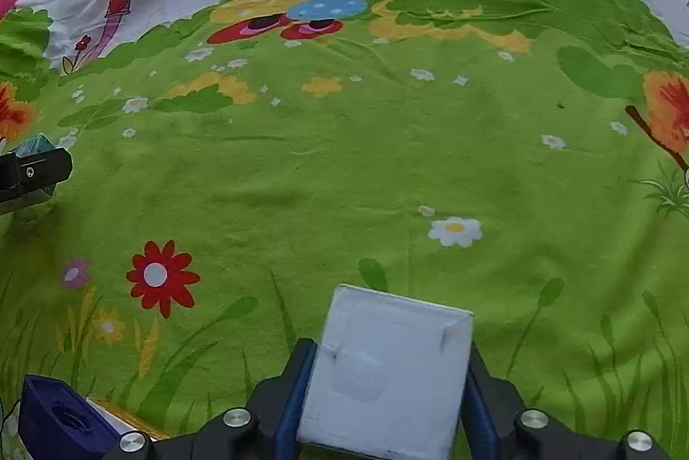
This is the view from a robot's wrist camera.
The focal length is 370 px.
From the white cube-shaped box seen at (388, 376), how far is the bright cartoon tablecloth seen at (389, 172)?
a: 22 cm b: 14 cm c: 6 cm d: 9 cm
=> d
Find the true width of the white cube-shaped box.
a: 4 cm b: 2 cm c: 7 cm
=> a
Which lies at the greater depth: the white cube-shaped box or the bright cartoon tablecloth?
a: the white cube-shaped box b: the bright cartoon tablecloth
=> b
